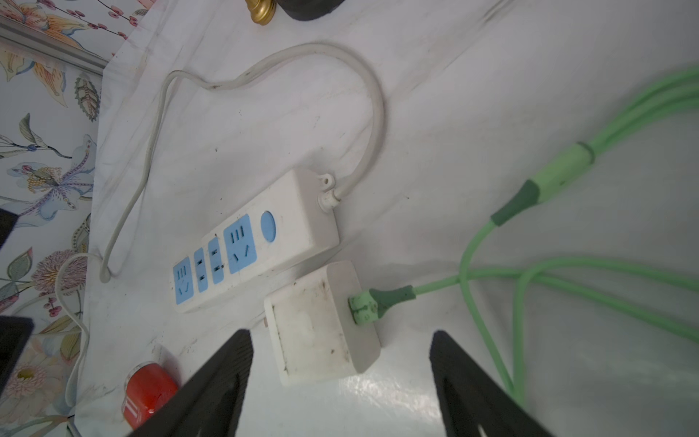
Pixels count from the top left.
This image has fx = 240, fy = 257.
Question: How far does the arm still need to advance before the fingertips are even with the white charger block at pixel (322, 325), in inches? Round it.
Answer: Close to 1 inch.

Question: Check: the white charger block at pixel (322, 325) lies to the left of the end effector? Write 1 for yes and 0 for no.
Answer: 1

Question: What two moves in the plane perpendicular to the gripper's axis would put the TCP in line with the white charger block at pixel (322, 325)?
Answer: Go 1.1 cm left and 2.1 cm down.

